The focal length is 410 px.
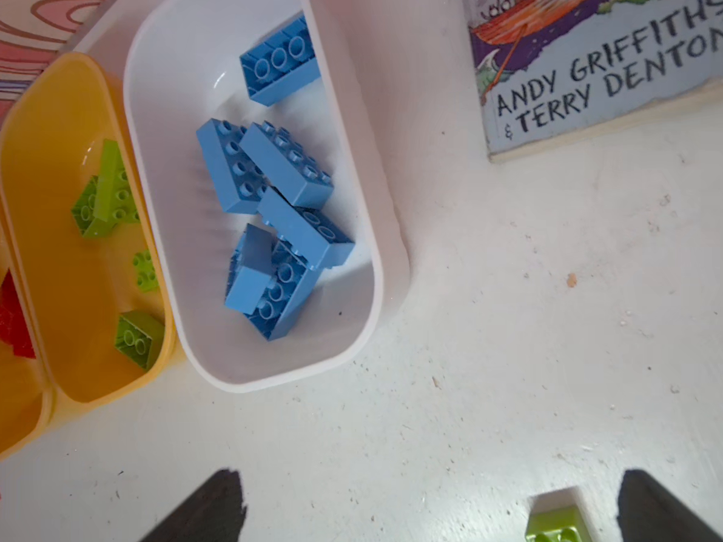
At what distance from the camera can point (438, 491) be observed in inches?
10.95

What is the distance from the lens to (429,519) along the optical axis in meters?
0.283

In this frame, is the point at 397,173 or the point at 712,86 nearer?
the point at 712,86

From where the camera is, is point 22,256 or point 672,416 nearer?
point 672,416

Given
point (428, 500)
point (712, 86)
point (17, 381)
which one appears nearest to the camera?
point (712, 86)

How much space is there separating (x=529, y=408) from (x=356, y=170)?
0.171 m

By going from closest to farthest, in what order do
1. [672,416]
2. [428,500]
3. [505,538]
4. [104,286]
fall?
1. [672,416]
2. [505,538]
3. [428,500]
4. [104,286]

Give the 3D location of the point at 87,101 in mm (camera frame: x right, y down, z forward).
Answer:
(-233, -139, 395)

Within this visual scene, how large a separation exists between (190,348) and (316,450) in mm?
118

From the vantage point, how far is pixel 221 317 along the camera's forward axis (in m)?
0.319

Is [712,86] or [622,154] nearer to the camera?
[712,86]

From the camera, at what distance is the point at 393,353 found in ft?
0.953

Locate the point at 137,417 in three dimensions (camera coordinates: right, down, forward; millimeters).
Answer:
(-213, 134, 443)

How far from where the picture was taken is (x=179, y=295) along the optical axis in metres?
0.304

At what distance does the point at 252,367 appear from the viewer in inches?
11.58

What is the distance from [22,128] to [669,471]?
0.546 m

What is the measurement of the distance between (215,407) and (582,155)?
35.0 cm

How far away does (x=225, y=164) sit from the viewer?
314 millimetres

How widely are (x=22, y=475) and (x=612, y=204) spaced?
2.272ft

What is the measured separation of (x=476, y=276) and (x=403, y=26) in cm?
16.5

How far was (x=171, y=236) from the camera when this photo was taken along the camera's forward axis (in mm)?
312

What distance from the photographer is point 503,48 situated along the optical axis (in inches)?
8.59

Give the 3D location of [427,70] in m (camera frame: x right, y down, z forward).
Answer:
(0.045, -0.125, 0.265)
